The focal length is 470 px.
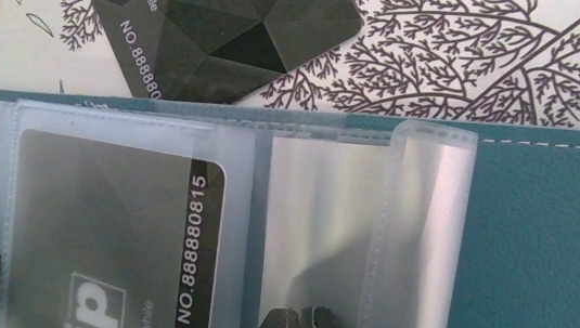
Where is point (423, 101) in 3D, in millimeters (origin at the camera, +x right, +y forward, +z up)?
(26, 91, 12)

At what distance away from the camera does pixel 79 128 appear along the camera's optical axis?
0.317 feet

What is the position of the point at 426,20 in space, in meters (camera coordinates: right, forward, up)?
(0.027, 0.091, 0.028)

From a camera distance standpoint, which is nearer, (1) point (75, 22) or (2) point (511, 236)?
(2) point (511, 236)

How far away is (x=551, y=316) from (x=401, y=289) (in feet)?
0.087

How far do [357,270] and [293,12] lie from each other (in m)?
0.054

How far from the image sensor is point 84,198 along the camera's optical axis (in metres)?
0.096

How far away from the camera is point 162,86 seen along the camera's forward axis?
0.351 feet

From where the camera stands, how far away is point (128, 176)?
9.2 cm

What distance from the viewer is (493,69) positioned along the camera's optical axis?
8.8 cm

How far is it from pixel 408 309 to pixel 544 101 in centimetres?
4.6

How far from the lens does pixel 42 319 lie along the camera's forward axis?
0.101m

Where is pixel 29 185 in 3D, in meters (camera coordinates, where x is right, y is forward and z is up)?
(-0.057, 0.102, -0.005)

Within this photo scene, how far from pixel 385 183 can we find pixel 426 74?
25mm

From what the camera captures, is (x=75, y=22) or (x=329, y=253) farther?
(x=75, y=22)

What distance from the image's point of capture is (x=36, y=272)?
102 mm

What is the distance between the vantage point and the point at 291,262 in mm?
90

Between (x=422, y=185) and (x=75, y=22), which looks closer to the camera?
(x=422, y=185)

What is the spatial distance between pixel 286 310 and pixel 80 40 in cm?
8.0

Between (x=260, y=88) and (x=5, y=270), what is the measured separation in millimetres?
72

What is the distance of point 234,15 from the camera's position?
0.102 meters
